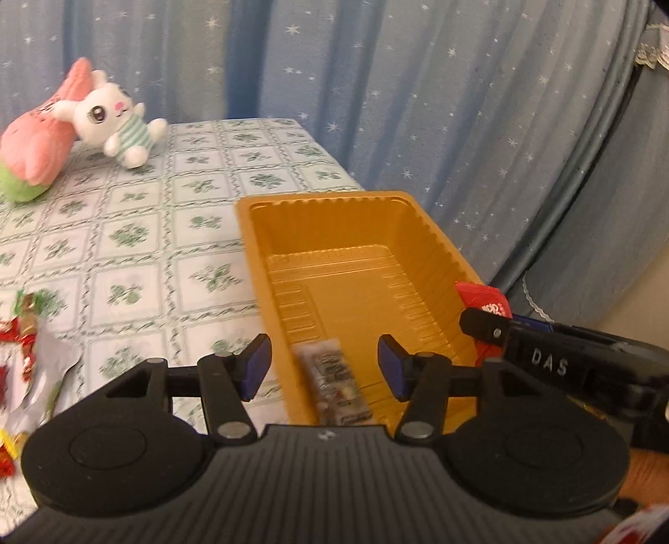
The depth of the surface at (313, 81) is 63.7cm.
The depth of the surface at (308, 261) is 34.7cm.
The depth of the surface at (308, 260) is 34.8cm.
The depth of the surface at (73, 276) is 25.9cm.
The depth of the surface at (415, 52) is 60.3cm.
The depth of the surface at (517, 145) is 83.7cm.
